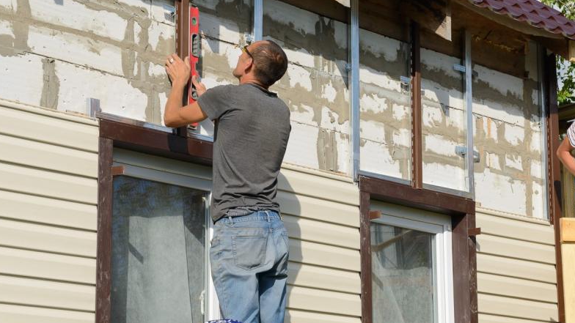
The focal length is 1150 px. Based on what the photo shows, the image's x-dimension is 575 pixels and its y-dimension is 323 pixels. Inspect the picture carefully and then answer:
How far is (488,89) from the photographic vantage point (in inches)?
352

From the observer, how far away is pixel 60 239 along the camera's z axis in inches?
236

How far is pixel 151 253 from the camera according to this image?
6.59 metres

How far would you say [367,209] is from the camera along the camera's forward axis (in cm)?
776

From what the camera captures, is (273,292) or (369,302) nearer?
(273,292)

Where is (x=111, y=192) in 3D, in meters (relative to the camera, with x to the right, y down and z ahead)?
(-0.96, 0.17, 6.30)

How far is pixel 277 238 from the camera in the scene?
609 centimetres

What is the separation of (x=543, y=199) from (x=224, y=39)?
335cm

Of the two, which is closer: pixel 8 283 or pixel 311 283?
pixel 8 283

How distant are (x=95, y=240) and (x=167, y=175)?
77 cm

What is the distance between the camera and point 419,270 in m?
8.32

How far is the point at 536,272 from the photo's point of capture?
29.1 ft

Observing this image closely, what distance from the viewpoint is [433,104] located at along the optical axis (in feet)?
27.8

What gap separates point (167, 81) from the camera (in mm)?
6787

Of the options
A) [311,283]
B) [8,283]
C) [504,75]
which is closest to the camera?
[8,283]

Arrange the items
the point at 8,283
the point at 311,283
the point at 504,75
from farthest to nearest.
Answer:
1. the point at 504,75
2. the point at 311,283
3. the point at 8,283

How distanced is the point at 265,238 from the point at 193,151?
3.20ft

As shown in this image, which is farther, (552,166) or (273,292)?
(552,166)

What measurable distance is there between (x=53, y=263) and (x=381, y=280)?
9.18 feet

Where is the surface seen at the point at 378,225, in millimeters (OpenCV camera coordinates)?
(642, 452, 8093)

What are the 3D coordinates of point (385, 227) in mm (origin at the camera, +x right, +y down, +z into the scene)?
(699, 471, 8152)

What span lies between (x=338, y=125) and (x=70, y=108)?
212 centimetres

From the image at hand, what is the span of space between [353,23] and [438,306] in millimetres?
2156
